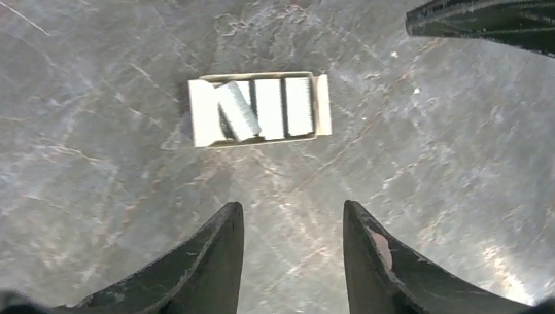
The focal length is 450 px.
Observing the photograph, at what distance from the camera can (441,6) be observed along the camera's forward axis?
0.150m

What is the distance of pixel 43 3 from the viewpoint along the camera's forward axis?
0.189m

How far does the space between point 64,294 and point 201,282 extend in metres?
0.142

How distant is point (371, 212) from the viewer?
9.52 inches

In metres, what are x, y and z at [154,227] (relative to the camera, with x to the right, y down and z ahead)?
(-0.056, 0.032, 0.207)

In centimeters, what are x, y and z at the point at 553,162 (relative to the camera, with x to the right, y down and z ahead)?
(18.1, 0.3, 28.2)

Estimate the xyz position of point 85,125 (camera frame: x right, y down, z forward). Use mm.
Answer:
(-83, -14, 196)

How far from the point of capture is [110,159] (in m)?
0.200

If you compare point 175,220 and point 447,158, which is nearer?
point 175,220

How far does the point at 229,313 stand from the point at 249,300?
0.112 m

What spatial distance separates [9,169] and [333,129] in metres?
0.148

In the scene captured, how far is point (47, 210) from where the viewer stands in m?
0.193

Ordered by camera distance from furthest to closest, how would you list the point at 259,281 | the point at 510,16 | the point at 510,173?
the point at 510,173, the point at 259,281, the point at 510,16

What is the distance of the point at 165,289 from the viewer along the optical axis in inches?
3.18

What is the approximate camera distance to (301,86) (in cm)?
21.1

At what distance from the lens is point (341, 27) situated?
230mm

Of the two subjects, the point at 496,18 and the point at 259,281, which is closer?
the point at 496,18

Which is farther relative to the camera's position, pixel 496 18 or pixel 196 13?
pixel 196 13

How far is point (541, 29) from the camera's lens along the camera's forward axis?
147mm

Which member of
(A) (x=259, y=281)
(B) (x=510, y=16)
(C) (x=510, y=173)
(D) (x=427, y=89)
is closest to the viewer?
(B) (x=510, y=16)

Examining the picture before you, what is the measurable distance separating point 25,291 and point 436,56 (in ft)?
0.771

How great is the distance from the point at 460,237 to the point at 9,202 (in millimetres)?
234

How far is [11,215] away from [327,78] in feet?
0.514
